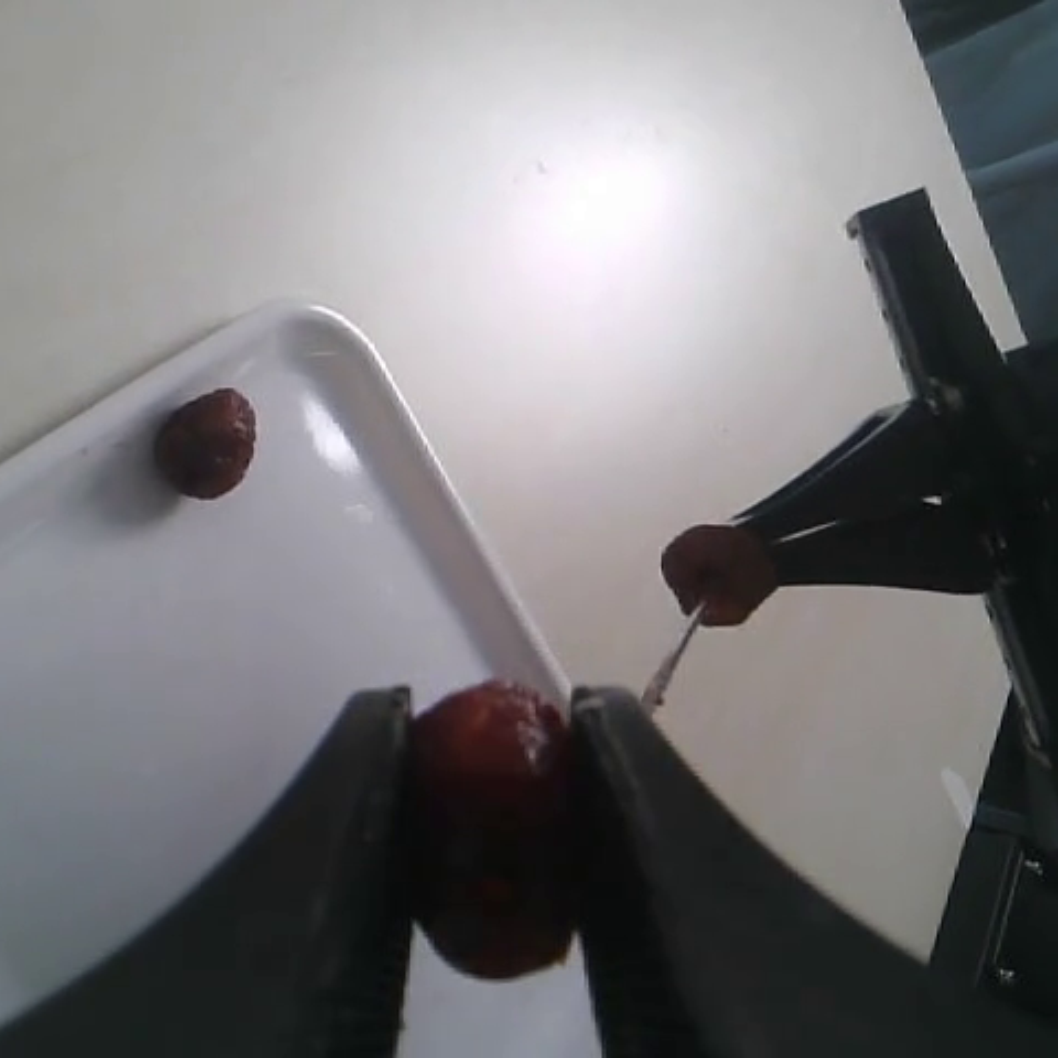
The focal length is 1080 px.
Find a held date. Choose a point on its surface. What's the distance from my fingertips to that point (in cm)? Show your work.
Where the fingertips would meet: at (494, 769), depth ≈ 12.0 cm
Held date: at (488, 838), depth ≈ 10.6 cm
Forward = object depth - fingertip depth = 10.6 - 12.0 = -1.4 cm
Right of the fingertips ≈ -0.1 cm
Down from the fingertips ≈ 0.3 cm
Straight-line distance = √(forward² + right² + down²) = √((-1.4)² + (-0.1)² + 0.3²) = 1.4 cm
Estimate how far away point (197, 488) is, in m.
0.274
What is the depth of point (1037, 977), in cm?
51.9
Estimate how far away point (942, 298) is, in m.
0.272
